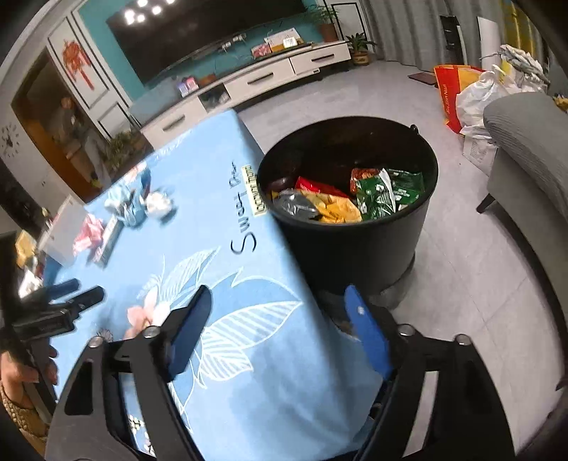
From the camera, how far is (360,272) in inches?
9.51

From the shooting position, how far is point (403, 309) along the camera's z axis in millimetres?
482

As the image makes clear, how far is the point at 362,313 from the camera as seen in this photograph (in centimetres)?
8.5

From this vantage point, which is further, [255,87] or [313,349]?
[255,87]

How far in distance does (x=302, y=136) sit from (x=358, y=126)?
0.090m

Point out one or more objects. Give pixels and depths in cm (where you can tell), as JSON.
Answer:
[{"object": "TV cabinet", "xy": [248, 85], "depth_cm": 155.2}, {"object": "black bin", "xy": [349, 208], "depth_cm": 30.2}, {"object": "grey sofa", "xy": [533, 149]}]

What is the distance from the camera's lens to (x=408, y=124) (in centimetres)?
90.3

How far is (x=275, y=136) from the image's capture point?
122.6 centimetres

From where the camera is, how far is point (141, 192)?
0.321 m

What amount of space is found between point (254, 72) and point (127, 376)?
198.6 cm

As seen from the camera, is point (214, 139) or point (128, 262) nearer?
point (128, 262)

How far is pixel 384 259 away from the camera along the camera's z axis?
222 millimetres

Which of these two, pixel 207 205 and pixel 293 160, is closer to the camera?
pixel 207 205

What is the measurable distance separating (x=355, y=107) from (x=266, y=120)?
634 millimetres

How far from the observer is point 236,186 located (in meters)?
0.288

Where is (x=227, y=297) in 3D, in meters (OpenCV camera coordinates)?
(-0.050, 0.062, 0.193)

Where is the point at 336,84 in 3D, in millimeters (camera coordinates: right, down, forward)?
(464, -1215, 1489)

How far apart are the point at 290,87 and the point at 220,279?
80.23 inches
